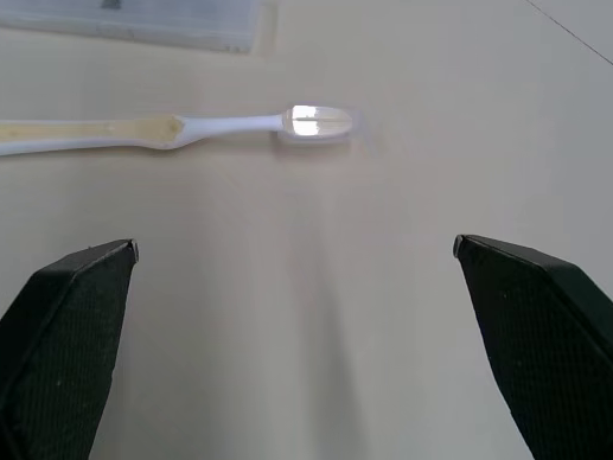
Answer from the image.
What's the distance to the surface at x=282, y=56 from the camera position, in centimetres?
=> I'd say 23.7 cm.
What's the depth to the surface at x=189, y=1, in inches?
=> Close to 9.0 in.
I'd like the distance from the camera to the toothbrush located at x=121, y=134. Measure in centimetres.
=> It's 19.2 cm away.
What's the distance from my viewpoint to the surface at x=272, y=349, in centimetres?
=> 17.6 cm from the camera.
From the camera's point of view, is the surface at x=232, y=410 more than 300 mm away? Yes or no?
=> no
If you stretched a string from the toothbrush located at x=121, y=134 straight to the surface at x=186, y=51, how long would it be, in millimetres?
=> ~64 mm
